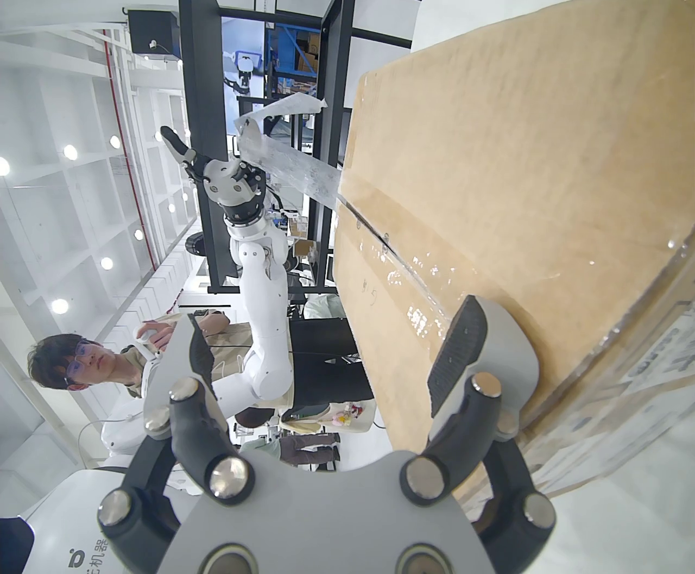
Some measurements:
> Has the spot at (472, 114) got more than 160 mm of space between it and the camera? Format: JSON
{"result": false}
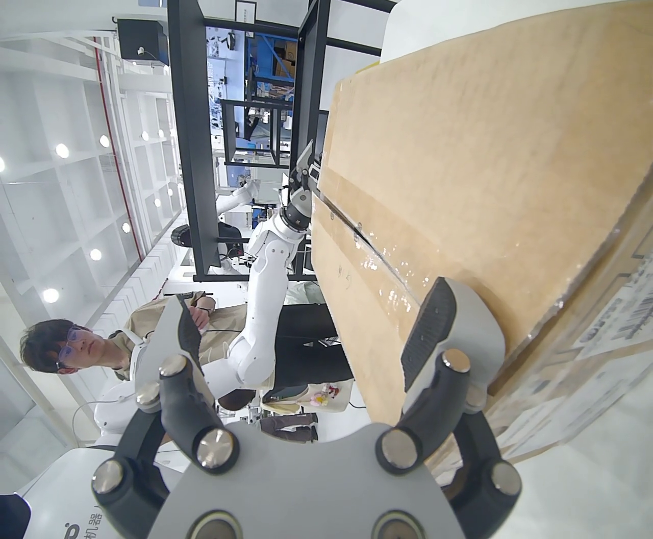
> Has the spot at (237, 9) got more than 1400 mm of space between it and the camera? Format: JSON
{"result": true}
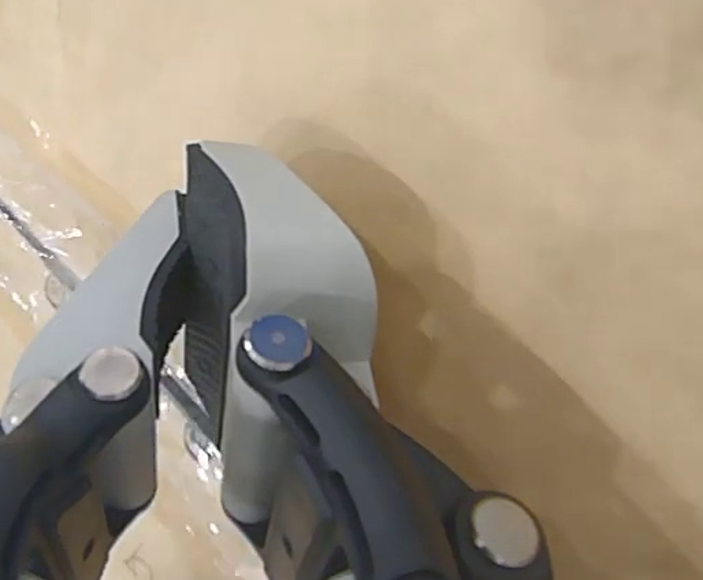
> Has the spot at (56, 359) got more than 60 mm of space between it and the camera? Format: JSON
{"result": true}
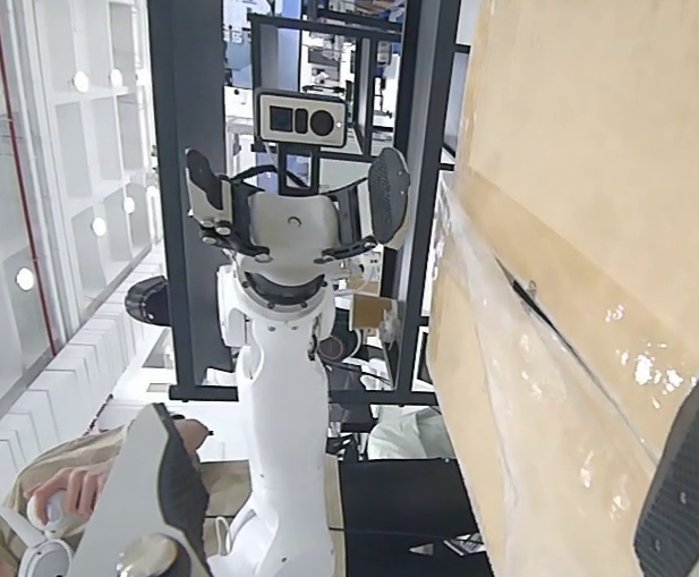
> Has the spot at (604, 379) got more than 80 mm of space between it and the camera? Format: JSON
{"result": true}
